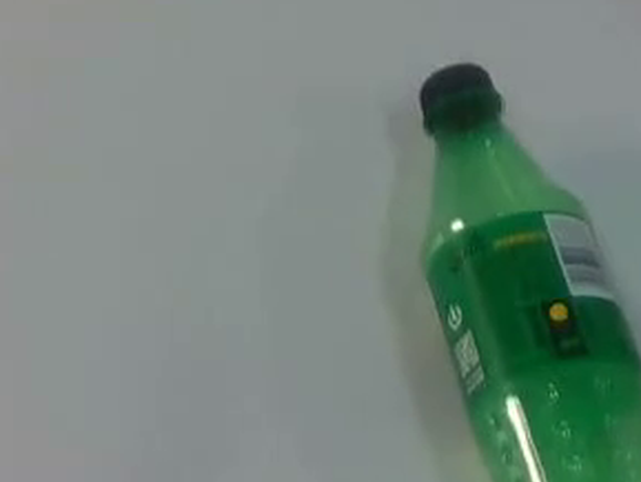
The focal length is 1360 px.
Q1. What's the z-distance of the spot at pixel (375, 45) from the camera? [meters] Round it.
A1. 0.59

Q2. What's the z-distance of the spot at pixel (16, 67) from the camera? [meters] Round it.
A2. 0.56

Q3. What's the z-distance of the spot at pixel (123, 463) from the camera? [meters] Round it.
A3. 0.46

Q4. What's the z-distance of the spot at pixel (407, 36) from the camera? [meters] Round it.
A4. 0.59

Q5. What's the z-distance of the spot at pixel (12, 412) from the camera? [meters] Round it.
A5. 0.47

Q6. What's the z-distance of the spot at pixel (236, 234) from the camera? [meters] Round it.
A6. 0.52

